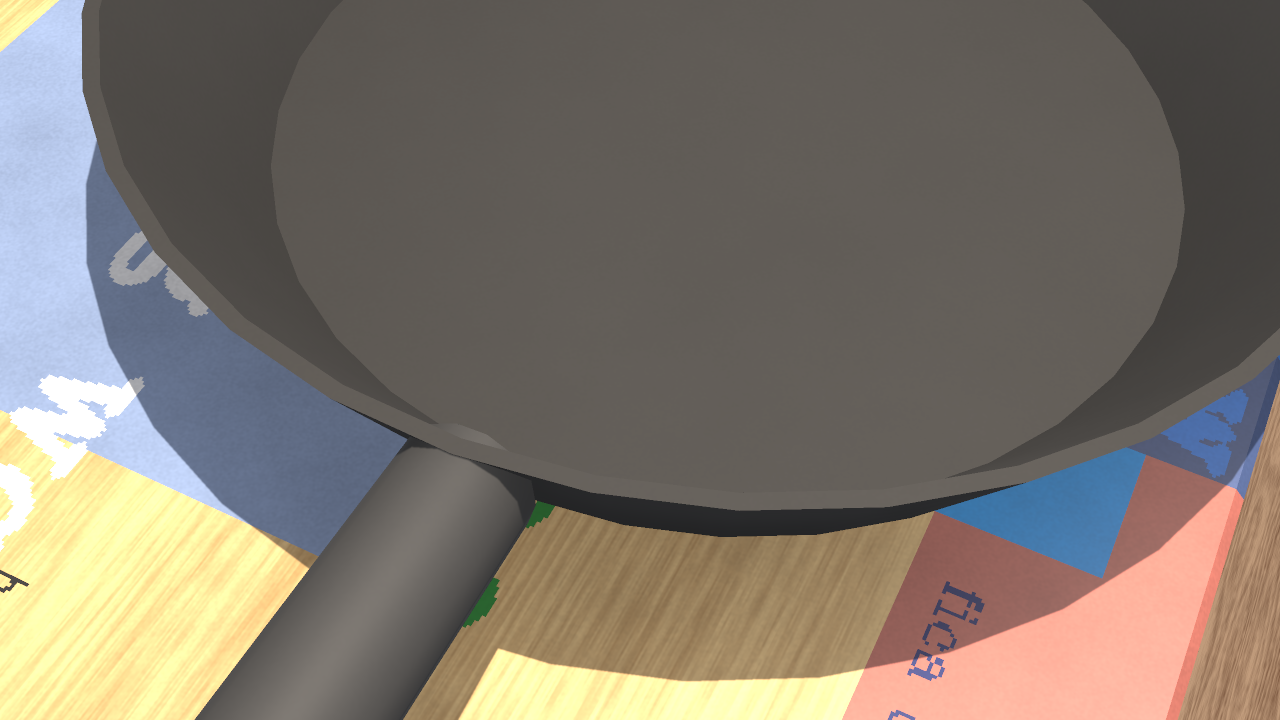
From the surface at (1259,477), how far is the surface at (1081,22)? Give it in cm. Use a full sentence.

The surface at (1081,22) lies at a distance from the surface at (1259,477) of about 100.1 cm.

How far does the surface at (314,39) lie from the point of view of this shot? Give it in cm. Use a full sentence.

Along the camera's viewing axis, the surface at (314,39) is 34.4 cm out.

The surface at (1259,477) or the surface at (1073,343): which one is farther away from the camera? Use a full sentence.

Of the surface at (1259,477) and the surface at (1073,343), the camera is farther from the surface at (1259,477).

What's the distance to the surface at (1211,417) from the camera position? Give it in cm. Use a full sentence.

From the lens, the surface at (1211,417) is about 29.1 cm away.

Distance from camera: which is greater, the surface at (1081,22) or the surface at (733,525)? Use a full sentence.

Ranking the surface at (1081,22) and the surface at (733,525) by depth, the farther comes out as the surface at (1081,22).

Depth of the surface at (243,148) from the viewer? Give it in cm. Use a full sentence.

The range from the camera to the surface at (243,148) is 31.2 cm.

